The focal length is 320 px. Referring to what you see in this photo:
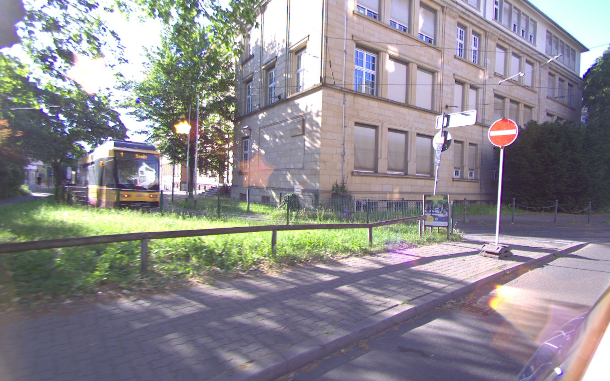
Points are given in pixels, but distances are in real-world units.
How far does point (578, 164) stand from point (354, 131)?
14318 mm

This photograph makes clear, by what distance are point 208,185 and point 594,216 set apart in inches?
1342

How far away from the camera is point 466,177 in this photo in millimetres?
22051

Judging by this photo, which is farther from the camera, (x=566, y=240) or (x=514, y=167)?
(x=514, y=167)

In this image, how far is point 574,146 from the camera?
1949 cm

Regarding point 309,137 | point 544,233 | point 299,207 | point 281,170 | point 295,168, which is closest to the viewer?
point 544,233

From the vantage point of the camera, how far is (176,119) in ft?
76.7

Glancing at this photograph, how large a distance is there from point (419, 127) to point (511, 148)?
7270 millimetres

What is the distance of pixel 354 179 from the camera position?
16.4 meters

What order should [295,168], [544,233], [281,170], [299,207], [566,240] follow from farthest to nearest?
[281,170] > [295,168] > [299,207] > [544,233] > [566,240]

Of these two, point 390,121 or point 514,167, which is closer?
point 390,121

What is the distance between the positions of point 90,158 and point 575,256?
69.2 feet

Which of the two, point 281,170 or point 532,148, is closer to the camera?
point 281,170

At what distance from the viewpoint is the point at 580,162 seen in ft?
62.4

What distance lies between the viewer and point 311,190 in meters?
15.8

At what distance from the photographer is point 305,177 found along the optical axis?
16.3 meters

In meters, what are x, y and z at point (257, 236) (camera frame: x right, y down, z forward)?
(-1.01, 1.09, 7.30)

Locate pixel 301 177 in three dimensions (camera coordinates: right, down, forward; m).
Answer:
(0.03, -0.45, 16.63)

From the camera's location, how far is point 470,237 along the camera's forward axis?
373 inches

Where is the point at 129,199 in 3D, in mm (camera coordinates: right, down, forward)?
(-7486, 539, 13742)

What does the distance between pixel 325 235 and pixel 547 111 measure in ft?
105

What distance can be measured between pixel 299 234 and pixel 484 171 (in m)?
21.2

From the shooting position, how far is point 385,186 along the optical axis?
17728 mm
